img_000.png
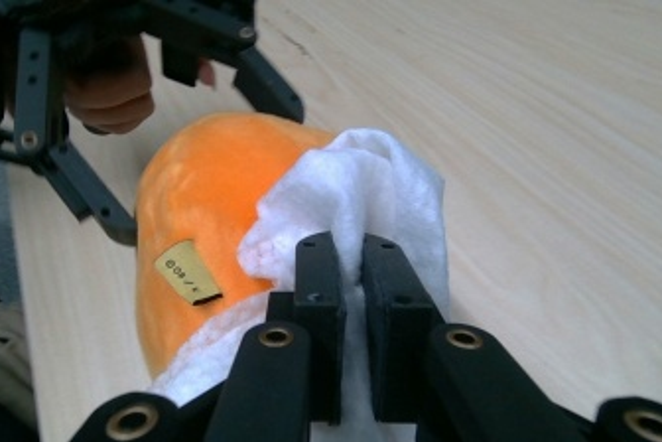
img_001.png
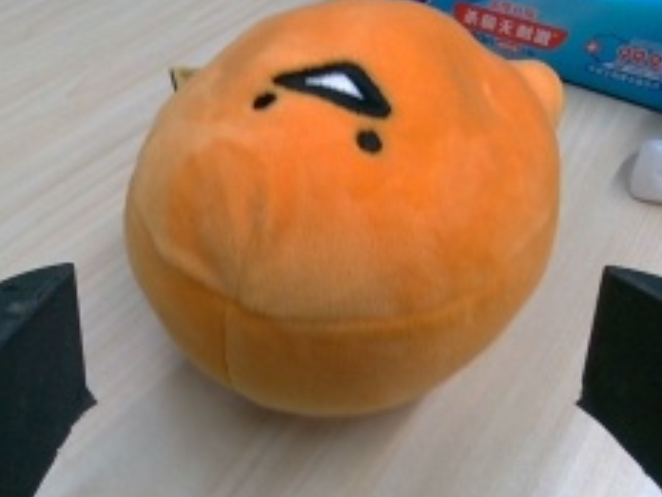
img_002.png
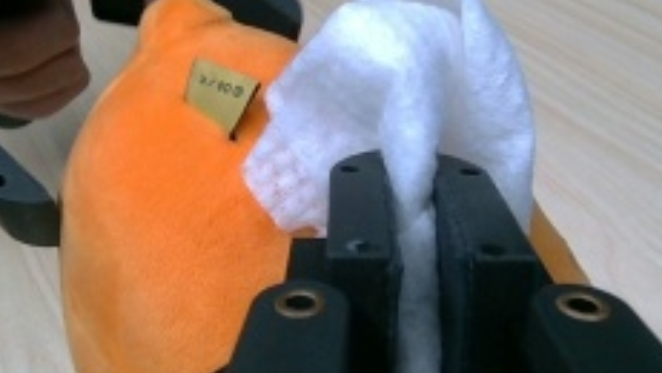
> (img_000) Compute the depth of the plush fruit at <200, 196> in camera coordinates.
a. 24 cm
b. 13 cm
b. 13 cm
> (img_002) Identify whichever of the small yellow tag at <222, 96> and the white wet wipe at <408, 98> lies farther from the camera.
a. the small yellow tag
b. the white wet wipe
a. the small yellow tag
